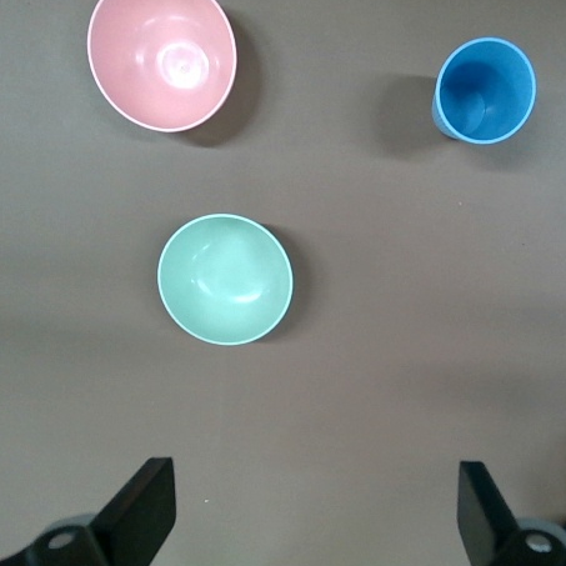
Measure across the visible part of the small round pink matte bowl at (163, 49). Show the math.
Actual size ~ 13.1 cm
Edges: (90, 63), (235, 63)
Apparent size = 235 - 90 = 145 px
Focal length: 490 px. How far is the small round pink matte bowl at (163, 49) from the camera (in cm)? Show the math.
Distance = focal length * actual size / apparent size = 490 * 13.1 / 145 = 44.3 cm
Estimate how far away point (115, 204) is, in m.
0.522
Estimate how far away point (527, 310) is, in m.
0.555
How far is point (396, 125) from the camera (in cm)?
50.7
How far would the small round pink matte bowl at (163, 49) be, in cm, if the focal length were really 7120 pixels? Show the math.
Distance = focal length * actual size / apparent size = 7120 * 13.1 / 145 = 643.3 cm
